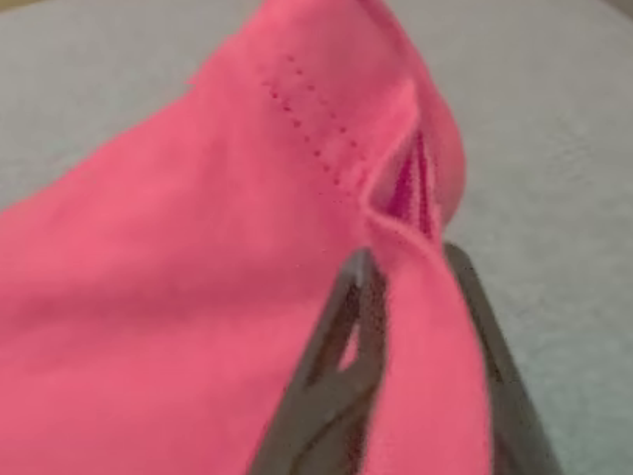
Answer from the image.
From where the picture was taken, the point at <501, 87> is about 0.250 m away.
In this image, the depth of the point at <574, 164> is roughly 0.222 m.
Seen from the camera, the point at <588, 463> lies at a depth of 0.163 m.
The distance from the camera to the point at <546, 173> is 0.220 m.
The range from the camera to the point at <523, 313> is 0.189 m.
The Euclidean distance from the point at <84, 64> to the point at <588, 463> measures 0.213 m.
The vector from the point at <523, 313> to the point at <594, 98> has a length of 0.093 m.
